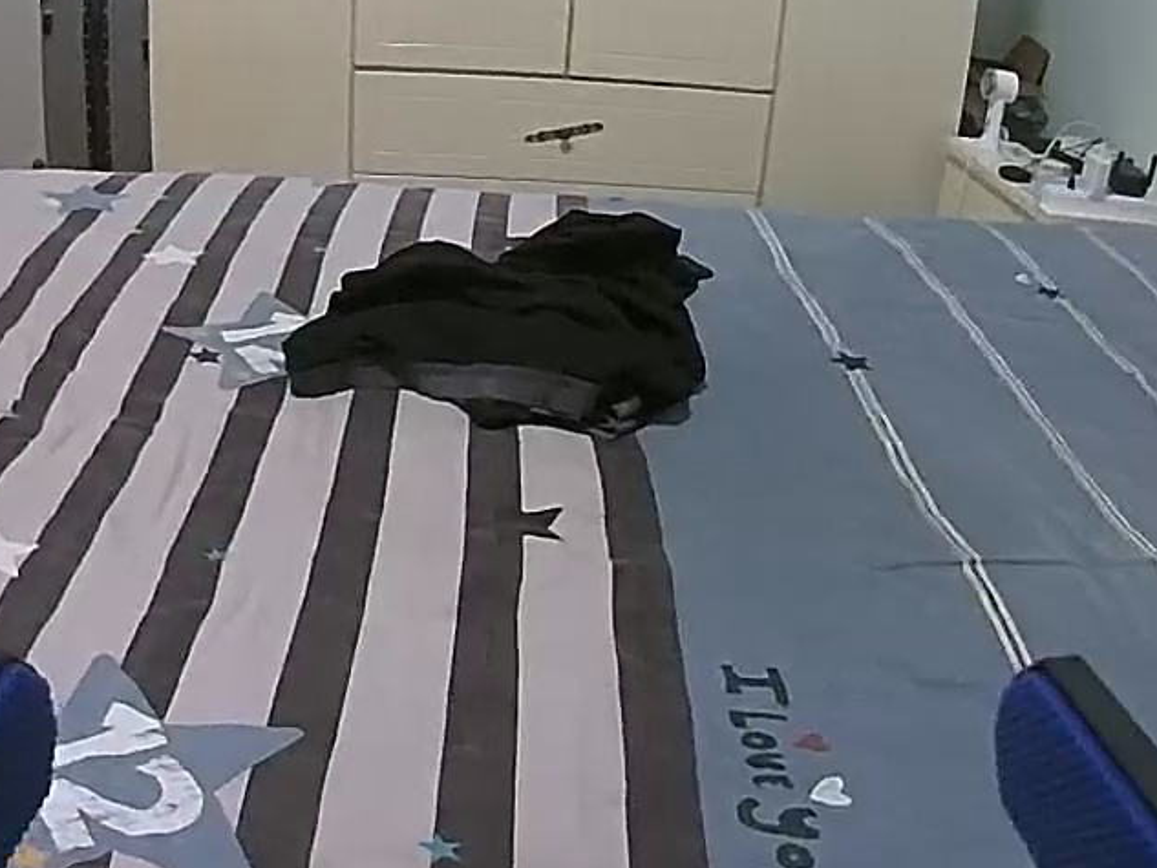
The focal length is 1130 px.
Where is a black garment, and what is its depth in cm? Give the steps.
Position in the image: (574, 337)
Opposite edges: (325, 314), (692, 327)
Size in the image = √((692 − 325)² + (327 − 314)²) = 367 px
Actual size ≈ 32.4 cm
Depth = focal length × actual size ÷ size in the image = 1130 × 32.4 ÷ 367 = 99.8 cm
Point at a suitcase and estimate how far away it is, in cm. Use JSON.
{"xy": [97, 64], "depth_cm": 202.2}
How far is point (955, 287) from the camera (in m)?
1.260
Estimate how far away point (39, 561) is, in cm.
69.6
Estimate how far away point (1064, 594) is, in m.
0.732
